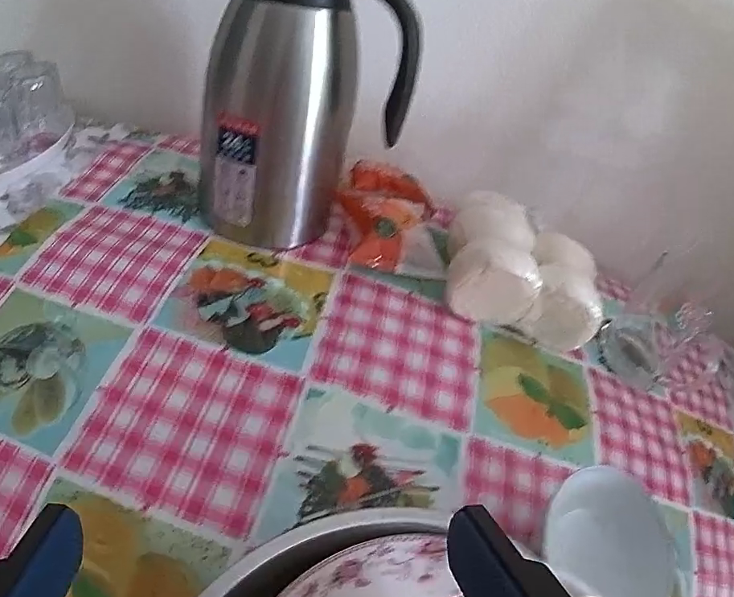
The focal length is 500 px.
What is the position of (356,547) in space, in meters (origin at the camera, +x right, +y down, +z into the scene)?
(-0.001, 0.110, 0.201)

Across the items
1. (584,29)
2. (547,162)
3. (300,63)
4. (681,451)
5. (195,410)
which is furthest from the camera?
(547,162)

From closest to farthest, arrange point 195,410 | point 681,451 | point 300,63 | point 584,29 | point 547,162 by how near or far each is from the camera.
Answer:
1. point 195,410
2. point 300,63
3. point 681,451
4. point 584,29
5. point 547,162

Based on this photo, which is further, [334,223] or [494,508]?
[334,223]

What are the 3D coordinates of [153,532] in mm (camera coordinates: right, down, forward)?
(-113, 127, 229)

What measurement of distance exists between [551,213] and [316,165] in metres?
0.331

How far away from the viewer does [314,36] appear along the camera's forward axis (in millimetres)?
324

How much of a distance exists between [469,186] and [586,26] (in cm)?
24.7

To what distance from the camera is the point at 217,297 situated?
14.42 inches

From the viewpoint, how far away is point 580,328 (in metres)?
0.409

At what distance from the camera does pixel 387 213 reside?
0.433 meters

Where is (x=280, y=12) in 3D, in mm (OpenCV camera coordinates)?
(-50, -208, 310)

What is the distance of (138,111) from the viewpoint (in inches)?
21.62

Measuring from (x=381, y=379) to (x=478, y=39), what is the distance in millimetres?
375

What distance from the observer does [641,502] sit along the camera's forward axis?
0.908ft

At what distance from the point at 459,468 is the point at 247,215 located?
0.856 feet

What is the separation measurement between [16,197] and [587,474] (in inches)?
21.63

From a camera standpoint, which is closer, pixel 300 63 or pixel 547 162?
pixel 300 63

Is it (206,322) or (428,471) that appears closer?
(428,471)

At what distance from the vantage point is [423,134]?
21.65 inches

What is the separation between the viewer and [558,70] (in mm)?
476

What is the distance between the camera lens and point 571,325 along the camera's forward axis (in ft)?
1.346
